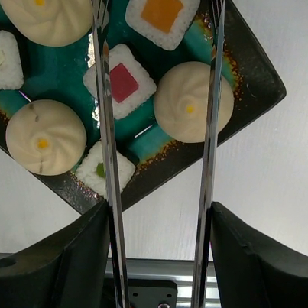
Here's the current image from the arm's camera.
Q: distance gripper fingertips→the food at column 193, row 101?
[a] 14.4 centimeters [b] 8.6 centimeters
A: b
